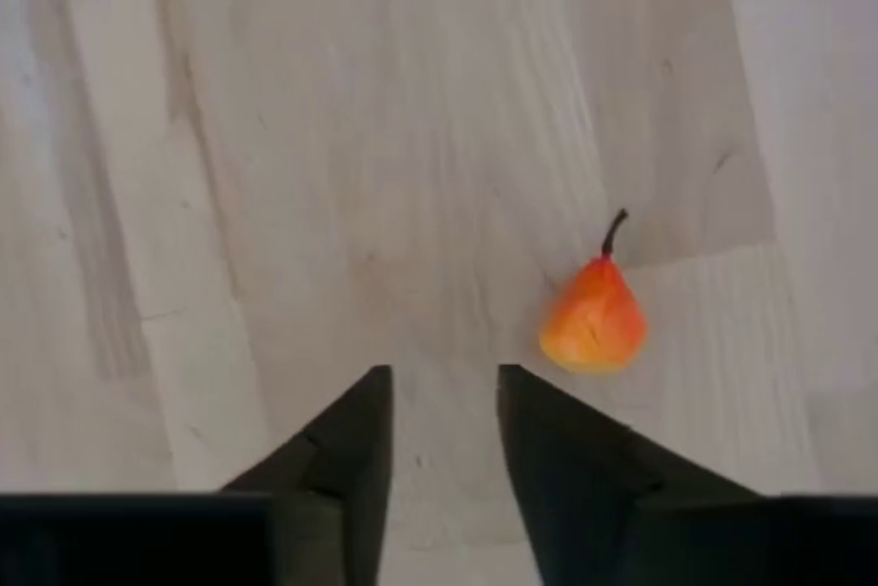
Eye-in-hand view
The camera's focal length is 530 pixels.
Question: Moving sideways at a steady speed, the elongated red-orange fruit located at (594, 327) would exit the picture quickest by heading which way, left or right?
Answer: right

Question: Which way, left or right, should a helper shove the elongated red-orange fruit located at (594, 327), as seen by the camera, so the gap between it and the gripper shrinks?
Answer: left

